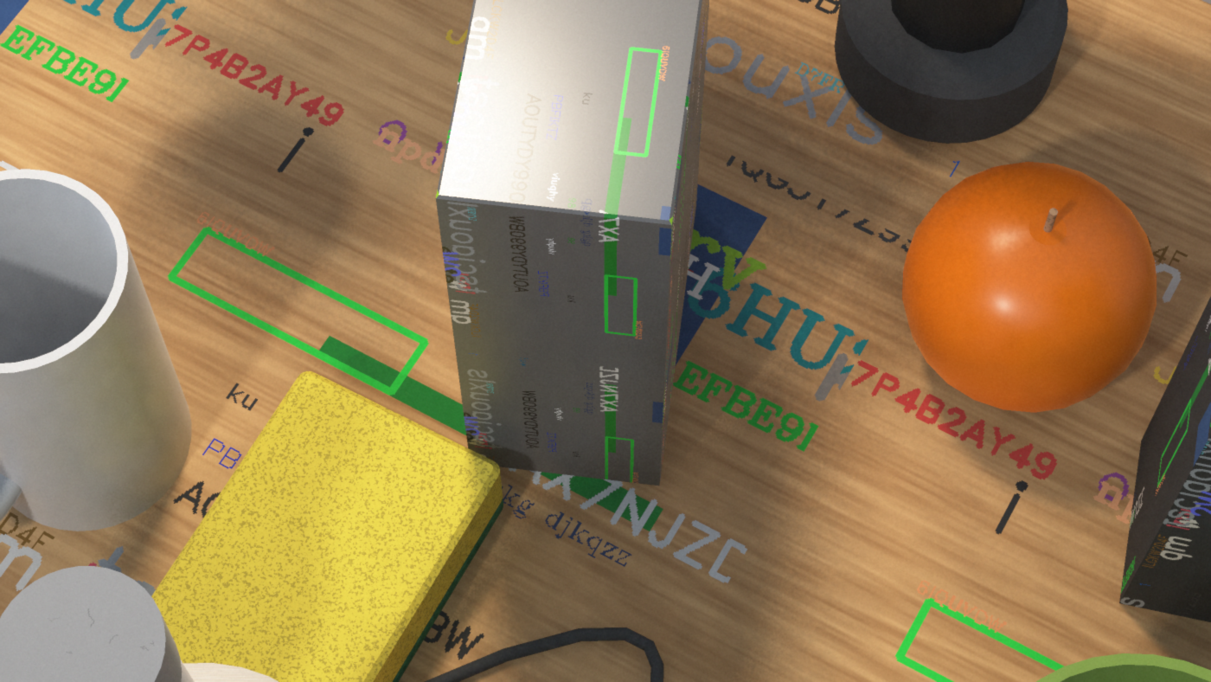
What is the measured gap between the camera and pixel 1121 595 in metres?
0.72

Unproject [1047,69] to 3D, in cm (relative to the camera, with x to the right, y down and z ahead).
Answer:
(14.9, -9.1, 78.0)

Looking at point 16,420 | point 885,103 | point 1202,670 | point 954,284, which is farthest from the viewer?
point 885,103

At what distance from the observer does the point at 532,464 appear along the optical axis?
2.416 ft

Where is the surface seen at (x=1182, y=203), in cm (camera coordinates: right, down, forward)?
(19.6, -4.7, 78.7)

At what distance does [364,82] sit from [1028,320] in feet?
0.84

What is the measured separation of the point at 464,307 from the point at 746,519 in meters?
0.14

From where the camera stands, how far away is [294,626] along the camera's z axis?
0.69 meters

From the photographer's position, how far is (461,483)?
0.71m

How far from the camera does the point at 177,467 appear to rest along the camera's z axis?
73.8 cm

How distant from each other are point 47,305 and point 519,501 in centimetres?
16.1

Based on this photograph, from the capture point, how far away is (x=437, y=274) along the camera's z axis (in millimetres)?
775

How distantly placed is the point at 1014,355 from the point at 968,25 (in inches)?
4.85

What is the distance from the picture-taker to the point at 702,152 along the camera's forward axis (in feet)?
2.61

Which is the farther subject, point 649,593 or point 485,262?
point 649,593

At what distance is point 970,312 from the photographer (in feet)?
2.30

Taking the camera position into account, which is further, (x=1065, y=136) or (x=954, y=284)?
(x=1065, y=136)
